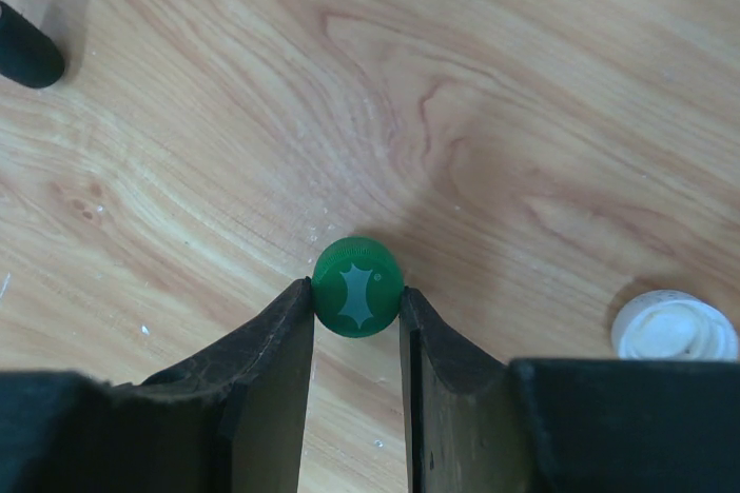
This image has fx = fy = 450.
**Question:** What distance separates the white cap from the camera? Tell me briefly.
**Answer:** In camera coordinates, the white cap has a depth of 5.2 in.

**Question:** Which way is the white cap from the gripper, left or right? Tell me briefly.
**Answer:** Compared with the jaws, the white cap is off to the right.

